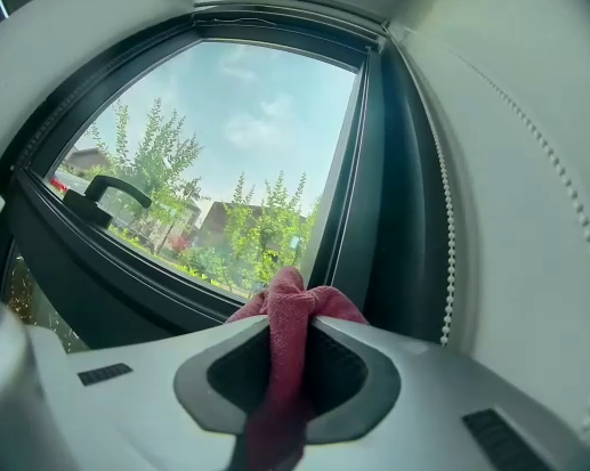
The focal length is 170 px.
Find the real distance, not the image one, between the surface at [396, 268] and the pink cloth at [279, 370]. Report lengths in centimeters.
around 10.3 centimeters

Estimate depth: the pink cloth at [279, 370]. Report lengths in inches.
around 3.2 inches

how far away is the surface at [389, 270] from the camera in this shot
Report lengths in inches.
around 4.6 inches

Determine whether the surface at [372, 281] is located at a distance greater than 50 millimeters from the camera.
yes

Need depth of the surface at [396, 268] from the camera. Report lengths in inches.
around 4.5 inches

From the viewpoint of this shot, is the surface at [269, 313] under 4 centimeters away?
no

